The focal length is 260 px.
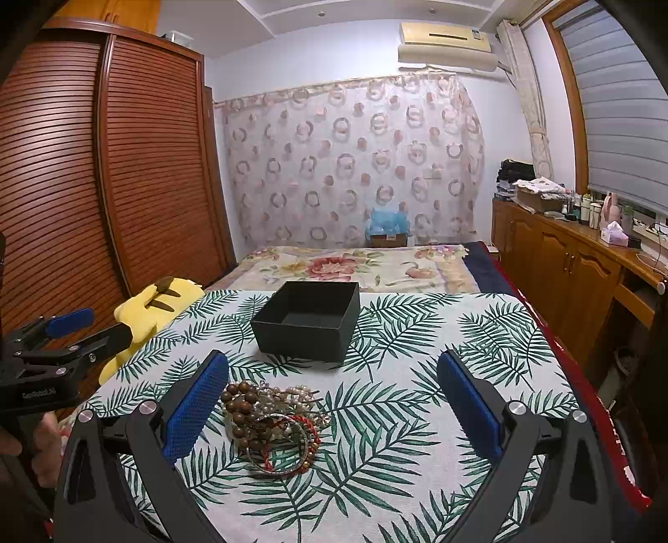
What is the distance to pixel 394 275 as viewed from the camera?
47.61 inches

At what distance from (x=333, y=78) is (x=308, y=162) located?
83.1 centimetres

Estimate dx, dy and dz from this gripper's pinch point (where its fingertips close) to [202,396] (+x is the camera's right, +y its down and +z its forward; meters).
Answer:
(-0.052, 0.009, -0.044)

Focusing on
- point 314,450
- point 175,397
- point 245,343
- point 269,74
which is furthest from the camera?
point 269,74

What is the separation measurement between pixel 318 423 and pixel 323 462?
48 mm

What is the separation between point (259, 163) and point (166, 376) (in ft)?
7.265

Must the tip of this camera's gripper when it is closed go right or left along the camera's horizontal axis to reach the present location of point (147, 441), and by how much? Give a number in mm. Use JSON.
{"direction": "left", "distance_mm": 54}

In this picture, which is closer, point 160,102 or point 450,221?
point 160,102

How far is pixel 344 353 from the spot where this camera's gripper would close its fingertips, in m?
0.210

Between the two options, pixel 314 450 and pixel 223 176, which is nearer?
pixel 314 450

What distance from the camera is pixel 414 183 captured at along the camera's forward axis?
6.579 ft

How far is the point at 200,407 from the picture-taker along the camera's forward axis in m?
0.082

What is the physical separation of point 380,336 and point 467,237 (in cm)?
208.4

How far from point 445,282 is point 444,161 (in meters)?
1.350

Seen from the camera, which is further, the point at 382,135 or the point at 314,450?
the point at 382,135

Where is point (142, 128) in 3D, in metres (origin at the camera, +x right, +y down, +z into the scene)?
(-0.834, -0.676, 0.743)

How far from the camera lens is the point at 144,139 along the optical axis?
0.772m

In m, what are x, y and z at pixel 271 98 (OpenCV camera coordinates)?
(-0.550, -1.650, 1.838)

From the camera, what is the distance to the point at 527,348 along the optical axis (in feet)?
0.914

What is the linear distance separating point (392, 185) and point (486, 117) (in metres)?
1.130

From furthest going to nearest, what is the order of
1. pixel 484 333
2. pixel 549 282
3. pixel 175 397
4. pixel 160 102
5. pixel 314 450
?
pixel 549 282 → pixel 160 102 → pixel 484 333 → pixel 314 450 → pixel 175 397

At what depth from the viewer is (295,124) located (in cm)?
192.8

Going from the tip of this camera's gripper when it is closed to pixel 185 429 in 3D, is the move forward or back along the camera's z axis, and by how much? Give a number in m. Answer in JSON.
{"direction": "back", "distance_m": 0.061}

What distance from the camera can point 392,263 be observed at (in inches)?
52.49

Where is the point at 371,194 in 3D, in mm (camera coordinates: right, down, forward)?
(337, -757, 2115)

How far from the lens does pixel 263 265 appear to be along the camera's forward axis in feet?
4.666

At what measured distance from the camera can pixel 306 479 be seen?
18.2 cm
